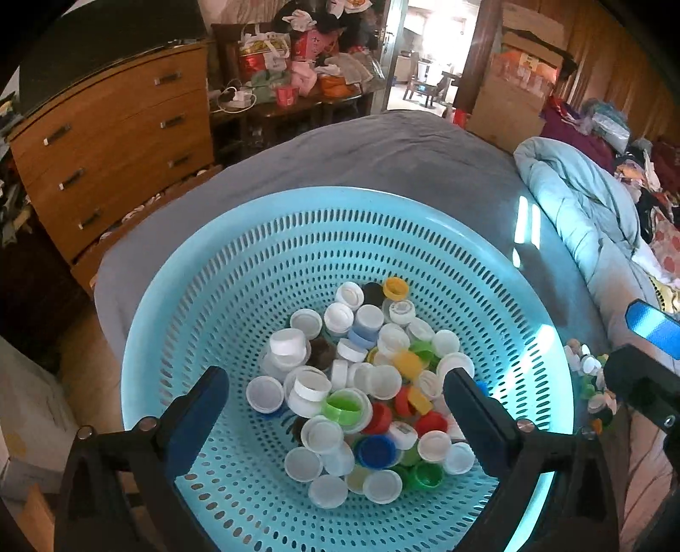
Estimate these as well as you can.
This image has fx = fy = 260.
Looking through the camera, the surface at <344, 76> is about 112.4 centimetres away.
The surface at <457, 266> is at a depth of 26.1 centimetres.
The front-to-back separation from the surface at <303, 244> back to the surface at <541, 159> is 35.4 centimetres.
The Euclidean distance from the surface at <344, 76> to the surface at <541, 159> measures 115.3 centimetres.
